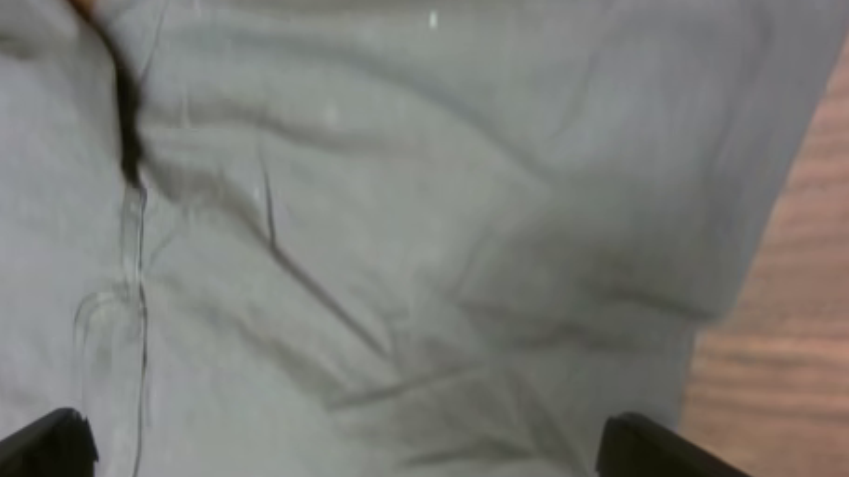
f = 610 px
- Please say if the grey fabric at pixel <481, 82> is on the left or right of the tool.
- Right!
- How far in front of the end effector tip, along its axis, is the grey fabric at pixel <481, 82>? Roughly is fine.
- About 18 cm, forward only.
